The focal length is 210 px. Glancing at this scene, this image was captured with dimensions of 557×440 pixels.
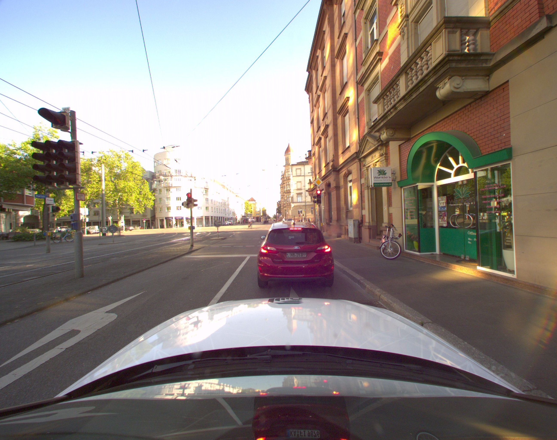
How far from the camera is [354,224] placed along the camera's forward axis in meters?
11.3

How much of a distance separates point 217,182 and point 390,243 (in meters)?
76.2

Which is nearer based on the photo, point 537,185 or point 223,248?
point 537,185

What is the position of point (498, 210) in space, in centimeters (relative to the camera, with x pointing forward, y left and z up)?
(453, -470, 19)

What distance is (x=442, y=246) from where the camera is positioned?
6502 mm

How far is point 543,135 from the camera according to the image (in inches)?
136

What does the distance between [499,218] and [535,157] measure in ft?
5.40

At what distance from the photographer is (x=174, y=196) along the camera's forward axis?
205ft

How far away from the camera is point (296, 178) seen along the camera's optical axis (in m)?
62.8

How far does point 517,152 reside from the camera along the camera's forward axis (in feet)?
12.6

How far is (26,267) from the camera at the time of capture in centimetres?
721

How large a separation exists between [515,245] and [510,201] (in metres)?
0.82

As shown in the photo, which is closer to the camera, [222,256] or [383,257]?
[383,257]

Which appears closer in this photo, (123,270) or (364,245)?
(123,270)

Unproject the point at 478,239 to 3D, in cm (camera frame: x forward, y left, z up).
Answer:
(472, -443, -45)

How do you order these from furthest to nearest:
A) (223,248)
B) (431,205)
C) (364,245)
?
1. (223,248)
2. (364,245)
3. (431,205)

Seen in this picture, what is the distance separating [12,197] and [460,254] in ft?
113

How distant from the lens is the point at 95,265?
23.3ft

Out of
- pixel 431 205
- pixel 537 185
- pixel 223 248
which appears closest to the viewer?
pixel 537 185

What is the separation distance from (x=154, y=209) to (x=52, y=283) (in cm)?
7732

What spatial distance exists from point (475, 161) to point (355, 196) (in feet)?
24.0

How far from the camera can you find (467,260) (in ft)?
17.9

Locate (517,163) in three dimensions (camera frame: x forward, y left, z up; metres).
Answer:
(3.83, -4.31, 1.00)
